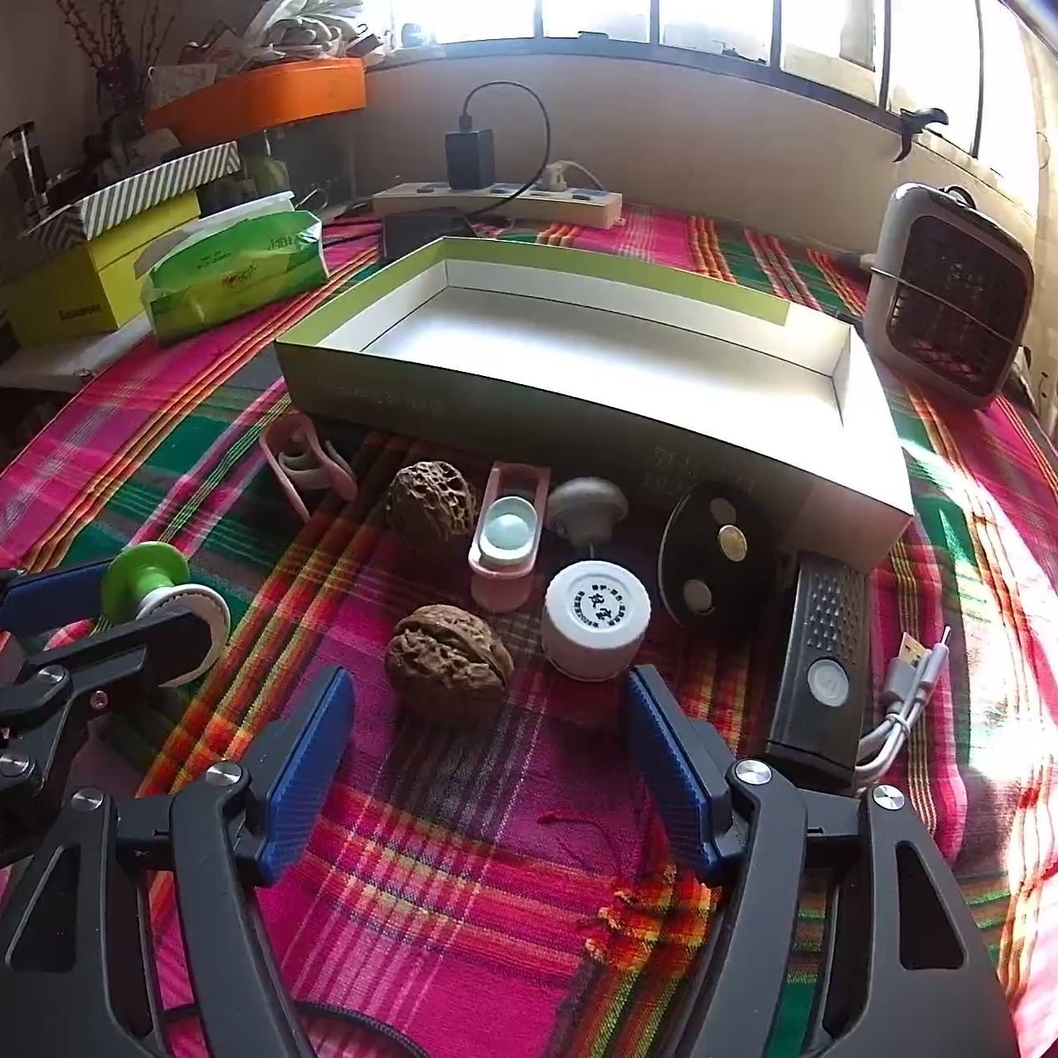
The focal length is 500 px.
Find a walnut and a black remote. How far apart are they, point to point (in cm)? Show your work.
Walnut: at (450, 659), depth ≈ 10.8 cm
Black remote: at (819, 659), depth ≈ 10.3 cm
Gap across the image ≈ 9.1 cm
Depth gap = 10.8 - 10.3 = 0.5 cm
Straight-line distance = sqrt(gap across the image^2 + depth gap^2) = sqrt(9.1^2 + 0.5^2) = 9.1 cm
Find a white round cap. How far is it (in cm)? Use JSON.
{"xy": [595, 618], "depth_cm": 11.8}
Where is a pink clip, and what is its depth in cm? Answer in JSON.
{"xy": [303, 465], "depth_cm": 16.8}
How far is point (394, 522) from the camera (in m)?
0.143
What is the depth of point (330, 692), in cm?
10.2
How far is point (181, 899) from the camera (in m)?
0.045
